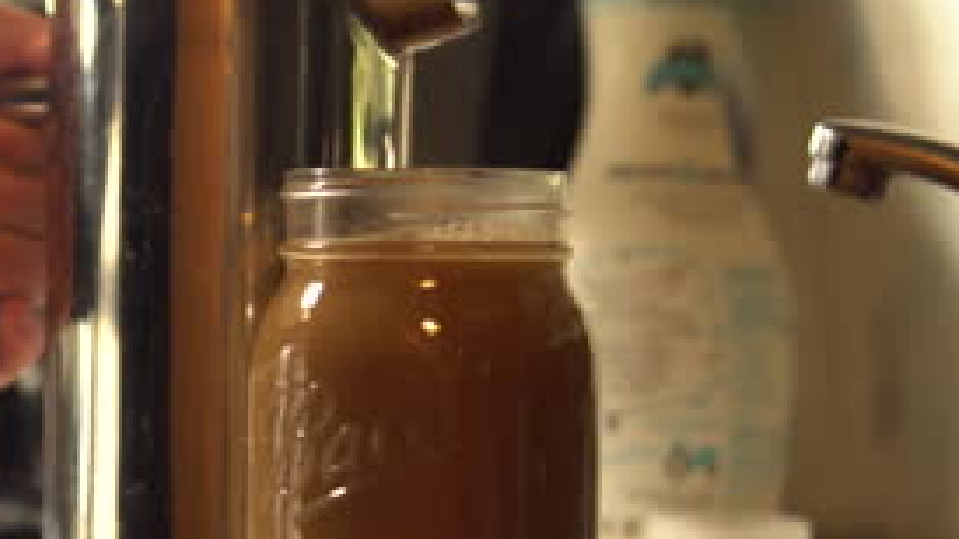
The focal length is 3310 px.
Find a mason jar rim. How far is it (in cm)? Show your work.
Location: (435, 187)
Edge pixels: (285, 183), (568, 187)
Size in pixels = sqrt((568 - 285)**2 + (187 - 183)**2) = 283 px
Physical size ~ 8.2 cm
Depth = focal length * physical size / size in pixels = 3310 * 8.2 / 283 = 95.9 cm
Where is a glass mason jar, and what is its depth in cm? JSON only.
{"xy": [425, 456], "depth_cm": 92.6}
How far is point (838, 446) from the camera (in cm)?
146.1
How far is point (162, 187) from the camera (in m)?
1.076
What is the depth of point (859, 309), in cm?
144.7
